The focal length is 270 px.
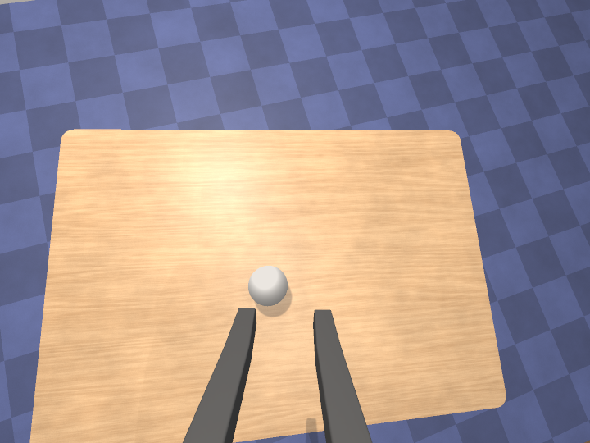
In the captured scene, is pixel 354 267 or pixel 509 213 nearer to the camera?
pixel 354 267

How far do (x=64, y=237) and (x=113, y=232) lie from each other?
0.166ft

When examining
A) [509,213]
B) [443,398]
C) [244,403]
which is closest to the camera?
[244,403]

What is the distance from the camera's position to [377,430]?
30.0 cm

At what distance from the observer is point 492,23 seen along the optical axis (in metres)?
0.428

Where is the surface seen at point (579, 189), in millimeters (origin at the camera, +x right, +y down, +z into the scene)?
(407, -45, 389)

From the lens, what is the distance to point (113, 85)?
0.339 metres

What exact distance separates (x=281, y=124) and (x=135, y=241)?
226 mm

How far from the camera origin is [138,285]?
30.0cm

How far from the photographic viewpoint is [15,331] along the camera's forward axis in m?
0.279

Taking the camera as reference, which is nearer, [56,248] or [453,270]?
[56,248]

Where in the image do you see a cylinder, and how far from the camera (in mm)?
[268,285], 287 mm

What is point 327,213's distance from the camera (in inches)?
13.37

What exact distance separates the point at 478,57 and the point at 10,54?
633mm

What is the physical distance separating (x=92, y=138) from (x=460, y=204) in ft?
1.540

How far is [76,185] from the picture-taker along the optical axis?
0.312 metres

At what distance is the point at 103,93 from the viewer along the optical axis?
0.336 meters

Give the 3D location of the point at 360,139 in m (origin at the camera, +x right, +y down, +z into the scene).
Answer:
(0.088, -0.110, 0.364)
